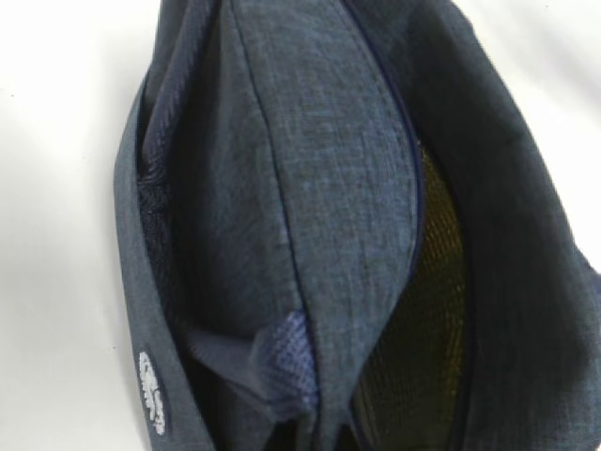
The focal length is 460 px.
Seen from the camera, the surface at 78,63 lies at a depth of 35 centimeters.
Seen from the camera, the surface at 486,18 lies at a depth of 46 centimeters.
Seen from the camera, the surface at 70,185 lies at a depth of 32 centimeters.
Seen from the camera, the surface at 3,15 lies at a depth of 35 centimeters.
